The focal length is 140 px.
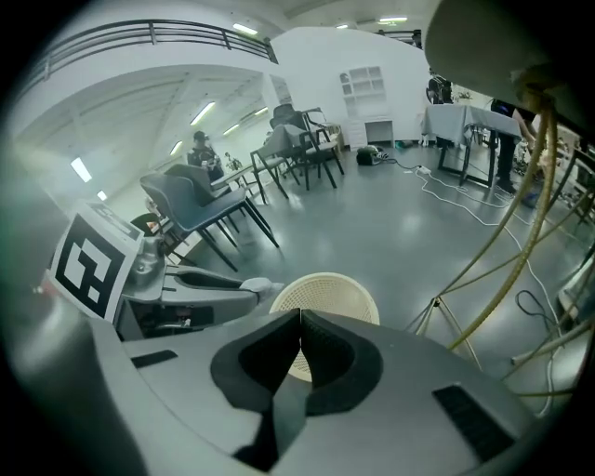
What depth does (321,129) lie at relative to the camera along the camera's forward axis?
153.6cm

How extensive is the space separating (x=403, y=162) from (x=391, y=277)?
6.847ft

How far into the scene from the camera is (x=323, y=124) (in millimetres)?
2392

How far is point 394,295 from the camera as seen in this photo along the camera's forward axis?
540mm

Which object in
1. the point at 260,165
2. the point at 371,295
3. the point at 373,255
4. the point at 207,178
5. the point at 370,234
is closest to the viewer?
the point at 371,295

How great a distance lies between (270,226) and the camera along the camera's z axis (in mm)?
1333

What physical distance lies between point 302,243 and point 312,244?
0.079m

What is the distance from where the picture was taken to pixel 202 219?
721mm

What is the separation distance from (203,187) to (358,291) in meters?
1.269

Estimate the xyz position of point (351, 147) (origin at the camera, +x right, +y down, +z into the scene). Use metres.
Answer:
(1.279, -2.261, 2.976)

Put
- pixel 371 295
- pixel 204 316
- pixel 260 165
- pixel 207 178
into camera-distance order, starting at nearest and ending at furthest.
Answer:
pixel 204 316, pixel 371 295, pixel 207 178, pixel 260 165

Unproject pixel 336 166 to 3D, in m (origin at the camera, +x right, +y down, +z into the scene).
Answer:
(0.632, -1.261, 2.244)

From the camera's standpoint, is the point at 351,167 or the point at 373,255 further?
the point at 351,167

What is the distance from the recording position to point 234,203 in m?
0.728

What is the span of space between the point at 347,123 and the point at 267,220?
122.97 inches

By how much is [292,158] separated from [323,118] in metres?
1.203

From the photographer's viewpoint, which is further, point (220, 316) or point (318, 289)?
point (318, 289)

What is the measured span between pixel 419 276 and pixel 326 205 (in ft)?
3.132

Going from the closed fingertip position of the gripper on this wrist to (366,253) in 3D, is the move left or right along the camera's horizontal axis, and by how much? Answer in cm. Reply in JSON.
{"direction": "right", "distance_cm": 39.3}

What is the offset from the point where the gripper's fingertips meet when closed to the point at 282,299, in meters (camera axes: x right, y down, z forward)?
(-0.046, 0.131, 0.302)

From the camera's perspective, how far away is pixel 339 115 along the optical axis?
2.872 m

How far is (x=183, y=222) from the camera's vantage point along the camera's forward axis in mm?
688

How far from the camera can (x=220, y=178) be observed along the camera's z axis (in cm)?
209.3

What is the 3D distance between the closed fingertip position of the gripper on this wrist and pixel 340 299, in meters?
0.362

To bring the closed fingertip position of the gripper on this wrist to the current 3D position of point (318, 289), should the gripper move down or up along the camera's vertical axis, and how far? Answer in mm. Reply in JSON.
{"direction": "down", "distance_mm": 112}

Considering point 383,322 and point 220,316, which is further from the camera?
point 383,322

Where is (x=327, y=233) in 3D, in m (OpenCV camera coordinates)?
(0.201, -0.041, 0.995)
